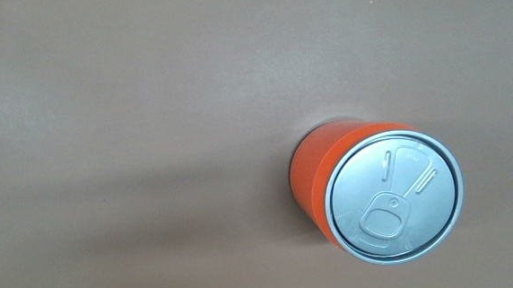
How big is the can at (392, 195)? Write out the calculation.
True size: about 24.9 cm
Opposite edges: (297, 148), (453, 226)
Size in pixels = sqrt((453 - 297)^2 + (226 - 148)^2) = 174 px
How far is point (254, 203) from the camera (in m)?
0.635
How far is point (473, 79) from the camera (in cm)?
57.9
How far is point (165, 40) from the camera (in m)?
0.578
